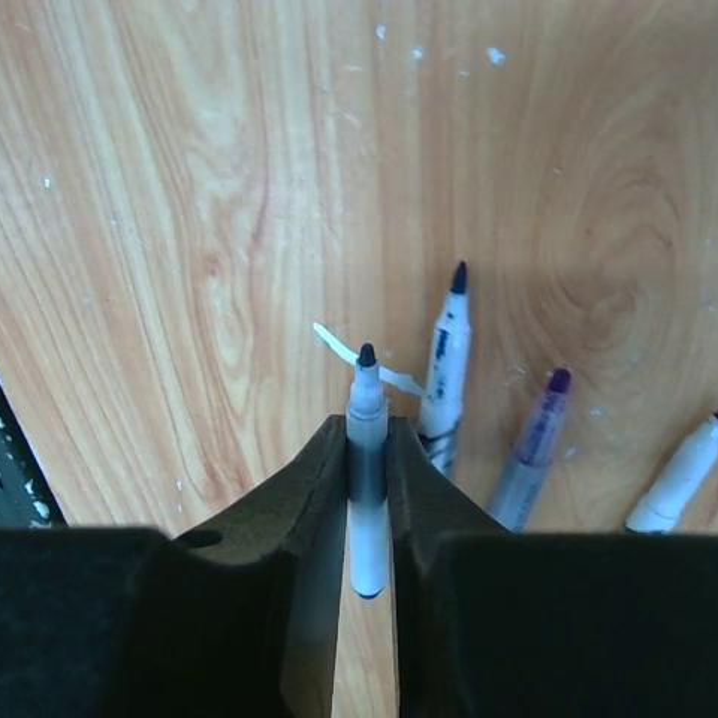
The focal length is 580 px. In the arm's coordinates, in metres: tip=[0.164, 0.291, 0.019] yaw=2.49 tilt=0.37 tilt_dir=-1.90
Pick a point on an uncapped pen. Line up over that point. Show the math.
Uncapped pen: pixel (365, 391)
Where the gripper would land: (368, 431)
Gap right in the picture: about 0.002 m
Gap up in the picture: about 0.022 m
Picture right, in the arm's axes = (cos(yaw), sin(yaw)) = (cos(2.49), sin(2.49)) = (-0.795, 0.606)
Picture up, in the arm's axes = (-sin(yaw), cos(yaw)) = (-0.606, -0.795)
Move = gap right * picture right + gap up * picture up = 0.002 * (-0.795, 0.606) + 0.022 * (-0.606, -0.795) = (-0.015, -0.016) m
New position = tip + move = (0.164, 0.291) + (-0.015, -0.016) = (0.149, 0.275) m
Length of the move = sqrt((-0.015)^2 + (-0.016)^2) = 0.022 m
Lined up before the move (within 0.02 m)? 0.022 >= 0.02, so no
